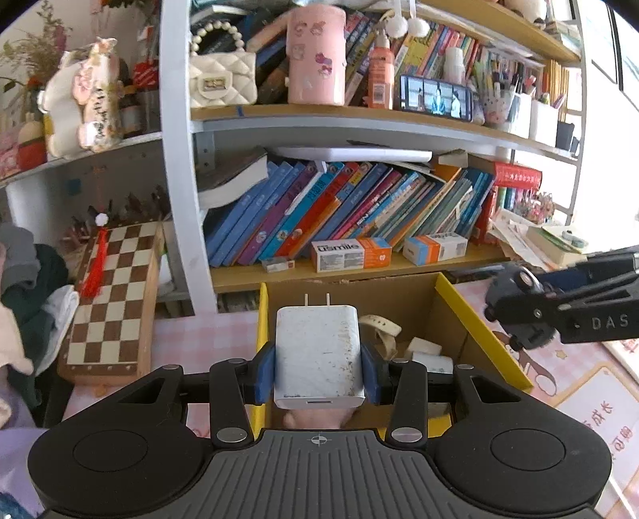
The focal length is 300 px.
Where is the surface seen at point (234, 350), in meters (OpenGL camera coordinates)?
(-0.122, -0.108, -0.406)

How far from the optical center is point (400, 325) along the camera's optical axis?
0.40m

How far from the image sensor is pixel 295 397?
4.52 inches

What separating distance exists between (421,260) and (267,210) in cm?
31.0

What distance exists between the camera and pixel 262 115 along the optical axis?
41.7cm

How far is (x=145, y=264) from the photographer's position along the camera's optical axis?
0.39 metres

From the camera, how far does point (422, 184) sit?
22.45 inches

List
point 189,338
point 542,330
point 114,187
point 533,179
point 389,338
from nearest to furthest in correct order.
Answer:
point 542,330 → point 389,338 → point 189,338 → point 114,187 → point 533,179

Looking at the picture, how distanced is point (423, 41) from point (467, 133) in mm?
232

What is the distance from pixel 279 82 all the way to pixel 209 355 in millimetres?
431

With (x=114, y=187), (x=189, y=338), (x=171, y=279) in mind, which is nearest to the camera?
(x=189, y=338)

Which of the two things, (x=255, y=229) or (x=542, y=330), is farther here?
(x=255, y=229)

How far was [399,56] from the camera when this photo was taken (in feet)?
1.42

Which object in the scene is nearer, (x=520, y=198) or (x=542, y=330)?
(x=542, y=330)

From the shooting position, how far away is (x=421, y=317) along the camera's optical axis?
399 mm

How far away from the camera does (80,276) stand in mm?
363

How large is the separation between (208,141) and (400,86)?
17.08 inches

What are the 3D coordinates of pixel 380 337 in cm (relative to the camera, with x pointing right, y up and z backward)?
(6.9, -7.2, -33.8)

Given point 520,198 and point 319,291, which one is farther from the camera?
point 520,198

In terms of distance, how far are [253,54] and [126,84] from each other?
24.5 cm

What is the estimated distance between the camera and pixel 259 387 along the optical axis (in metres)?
0.09

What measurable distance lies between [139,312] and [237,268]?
0.731 ft

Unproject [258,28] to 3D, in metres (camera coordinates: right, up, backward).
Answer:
(-0.097, 0.388, -0.344)
